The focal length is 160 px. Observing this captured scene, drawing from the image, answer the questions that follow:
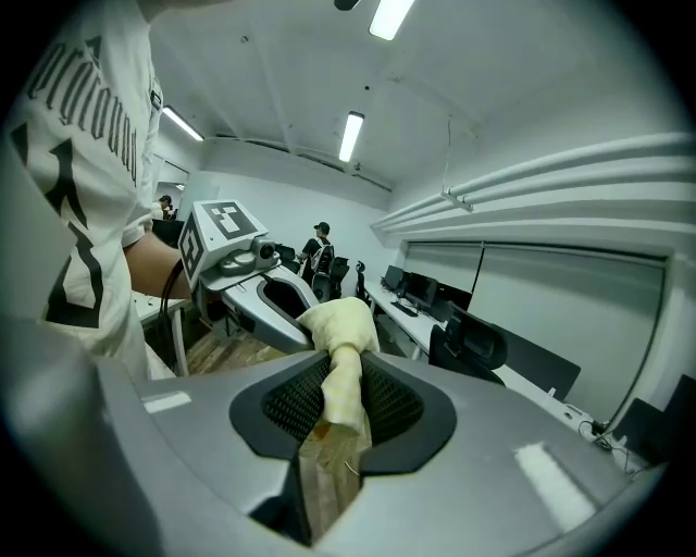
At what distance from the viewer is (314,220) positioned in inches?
138.33

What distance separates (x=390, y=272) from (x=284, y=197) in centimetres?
280.4

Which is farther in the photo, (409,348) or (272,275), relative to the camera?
(409,348)

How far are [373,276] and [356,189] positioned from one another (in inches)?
83.82

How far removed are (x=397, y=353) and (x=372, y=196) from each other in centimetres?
342.0

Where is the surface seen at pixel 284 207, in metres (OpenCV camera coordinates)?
(-1.436, -1.538, 3.349)

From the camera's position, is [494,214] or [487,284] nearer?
[494,214]

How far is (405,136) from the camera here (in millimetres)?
2022

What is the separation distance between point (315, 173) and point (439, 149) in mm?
2632

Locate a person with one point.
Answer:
[317, 244]

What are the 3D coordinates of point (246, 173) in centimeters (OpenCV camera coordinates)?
(-237.0, -237.7, 306.3)

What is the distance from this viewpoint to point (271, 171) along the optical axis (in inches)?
125.53

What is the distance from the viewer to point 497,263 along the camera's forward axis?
1.35 meters

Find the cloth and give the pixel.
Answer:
(338, 376)

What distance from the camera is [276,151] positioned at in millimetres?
3148

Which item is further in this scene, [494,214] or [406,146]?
[406,146]

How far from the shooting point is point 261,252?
0.553 feet

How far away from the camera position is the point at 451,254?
6.633ft

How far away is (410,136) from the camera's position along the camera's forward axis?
198.2cm
